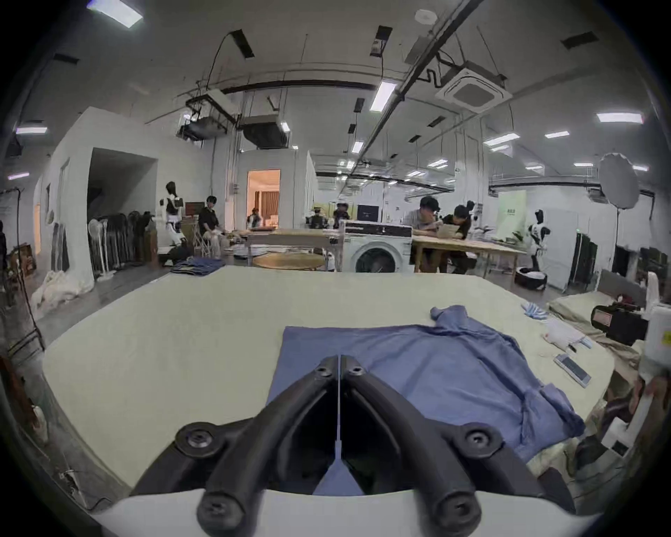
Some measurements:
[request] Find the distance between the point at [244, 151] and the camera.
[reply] Around 538.0 centimetres
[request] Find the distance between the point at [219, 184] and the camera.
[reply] Around 502.0 centimetres
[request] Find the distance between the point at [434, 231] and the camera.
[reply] Around 218.9 centimetres
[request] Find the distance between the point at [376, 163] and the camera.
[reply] Around 802.4 centimetres
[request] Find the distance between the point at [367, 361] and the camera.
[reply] Around 40.2 centimetres
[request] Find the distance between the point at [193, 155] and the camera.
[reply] Around 407.2 centimetres
